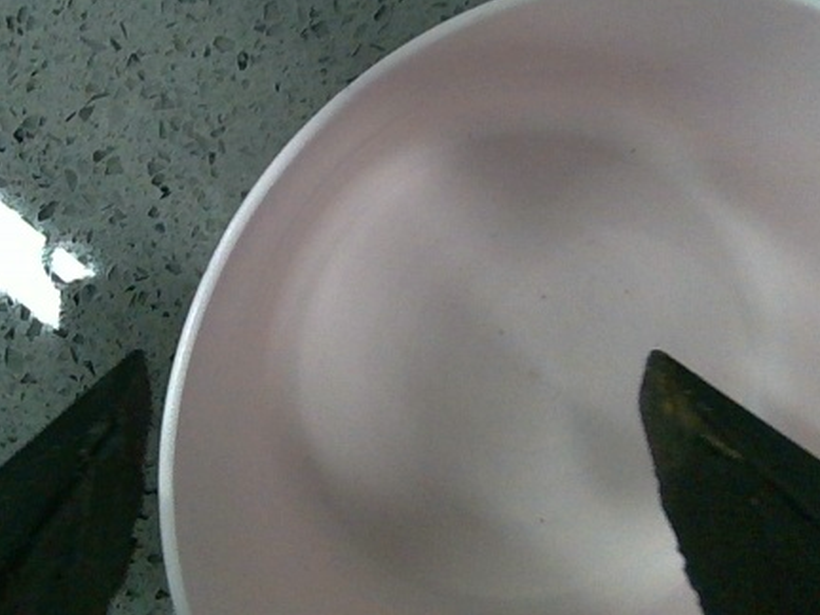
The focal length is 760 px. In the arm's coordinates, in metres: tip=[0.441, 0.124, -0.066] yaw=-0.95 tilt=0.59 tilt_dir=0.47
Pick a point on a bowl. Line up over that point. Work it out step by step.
Bowl: at (279, 177)
Going straight down, the gripper lands at: (347, 341)
Error right in the picture ≈ -0.015 m
Error up in the picture ≈ 0.024 m
Picture right, in the arm's axes = (cos(yaw), sin(yaw)) = (cos(-0.95), sin(-0.95)) = (0.582, -0.813)
Picture up, in the arm's axes = (-sin(yaw), cos(yaw)) = (0.813, 0.582)
Move = error right × picture right + error up × picture up = -0.015 × (0.582, -0.813) + 0.024 × (0.813, 0.582) = (0.011, 0.026) m
Goal = tip + move = (0.441, 0.124) + (0.011, 0.026) = (0.452, 0.150) m
Length of the move = √(0.011² + 0.026²) = 0.028 m
Already lined up (within 0.02 m)? 0.028 ≥ 0.02, so no
